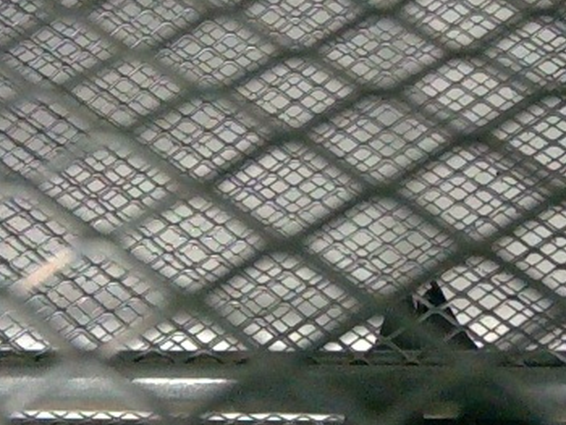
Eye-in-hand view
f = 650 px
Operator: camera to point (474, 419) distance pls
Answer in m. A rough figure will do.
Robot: 0.07 metres.
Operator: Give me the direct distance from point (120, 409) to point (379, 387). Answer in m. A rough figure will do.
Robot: 0.04 metres.
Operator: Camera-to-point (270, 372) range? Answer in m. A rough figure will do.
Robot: 0.10 metres.
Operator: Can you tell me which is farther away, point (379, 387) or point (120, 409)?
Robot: Point (120, 409).
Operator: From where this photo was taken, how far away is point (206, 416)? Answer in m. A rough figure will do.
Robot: 0.10 metres.
